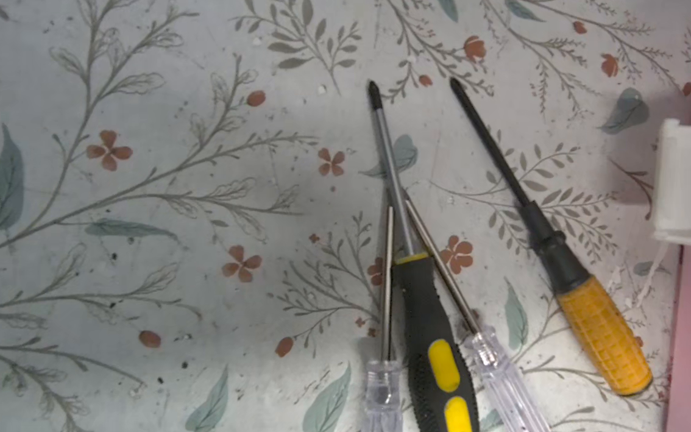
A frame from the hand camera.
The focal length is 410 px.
Prompt: How far back from the lens is the orange-handled screwdriver at pixel (x=602, y=339) in mm? Just the number.
Response: 166

Prompt: How far from the camera would you say the floral table at pixel (x=16, y=275) is in mm? Just the number.
Response: 168

Prompt: Determine whether the point at (x=620, y=114) is located at a distance greater than 100 millimeters from the camera.
Response: yes

Prompt: Find the depth of the point at (x=41, y=234). I need it in mm. Just the number.
Response: 171

Prompt: 400 millimeters: is the point at (x=306, y=371) farther than that from the camera?
Response: no

Prompt: In this picture, how far from the camera is the point at (x=259, y=331) in mm? Just the number.
Response: 172

